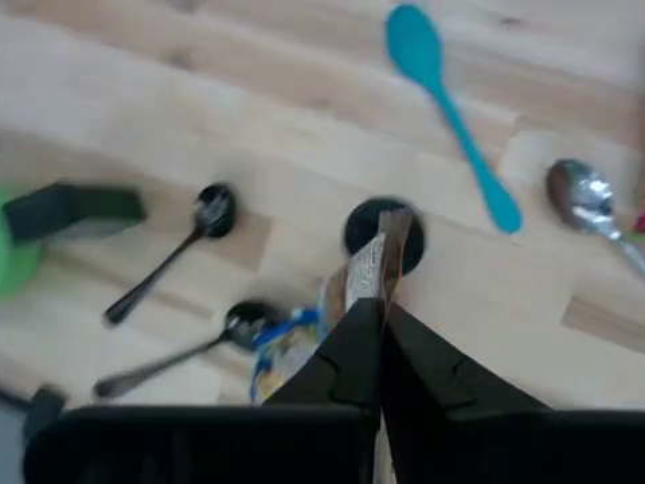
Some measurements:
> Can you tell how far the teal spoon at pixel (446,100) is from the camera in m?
It's roughly 0.312 m from the lens.
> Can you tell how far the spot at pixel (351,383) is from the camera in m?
It's roughly 0.064 m from the lens.
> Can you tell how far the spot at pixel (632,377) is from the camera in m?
It's roughly 0.302 m from the lens.
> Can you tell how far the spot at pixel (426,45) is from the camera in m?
It's roughly 0.309 m from the lens.
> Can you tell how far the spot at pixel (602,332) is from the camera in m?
It's roughly 0.304 m from the lens.
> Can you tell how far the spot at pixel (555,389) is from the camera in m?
It's roughly 0.314 m from the lens.
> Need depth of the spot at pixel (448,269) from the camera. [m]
I'd say 0.324 m.
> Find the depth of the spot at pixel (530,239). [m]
Around 0.311 m.
